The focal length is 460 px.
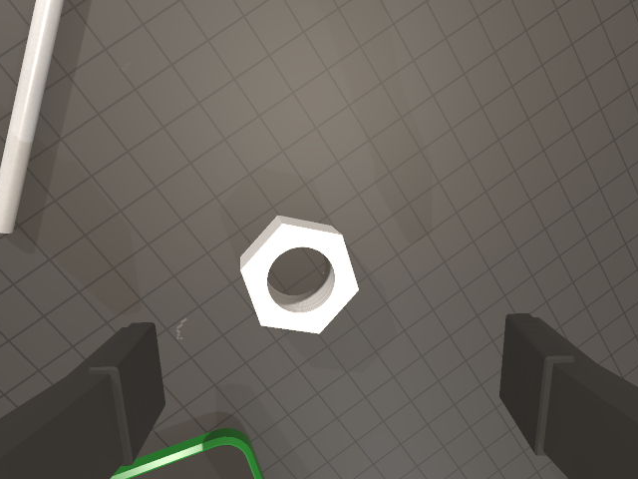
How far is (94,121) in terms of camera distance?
0.137 m

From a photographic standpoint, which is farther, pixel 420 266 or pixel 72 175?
pixel 420 266

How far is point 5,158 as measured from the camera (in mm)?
130

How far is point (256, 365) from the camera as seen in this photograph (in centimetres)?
16.1

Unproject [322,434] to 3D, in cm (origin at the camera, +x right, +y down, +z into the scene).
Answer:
(0.1, 7.2, 17.0)

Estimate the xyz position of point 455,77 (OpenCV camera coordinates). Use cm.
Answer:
(4.6, -5.4, 15.2)

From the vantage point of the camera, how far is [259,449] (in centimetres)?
16.7

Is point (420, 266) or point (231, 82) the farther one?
point (420, 266)

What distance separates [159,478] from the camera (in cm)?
15.4

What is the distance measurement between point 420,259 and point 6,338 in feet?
0.448

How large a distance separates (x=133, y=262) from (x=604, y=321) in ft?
0.589

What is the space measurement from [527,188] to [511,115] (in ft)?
0.088

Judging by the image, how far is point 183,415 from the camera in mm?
160

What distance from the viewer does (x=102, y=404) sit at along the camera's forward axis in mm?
102

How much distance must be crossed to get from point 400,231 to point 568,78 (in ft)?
0.262

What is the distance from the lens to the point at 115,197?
0.466ft

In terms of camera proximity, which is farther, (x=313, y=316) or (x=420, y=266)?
(x=420, y=266)
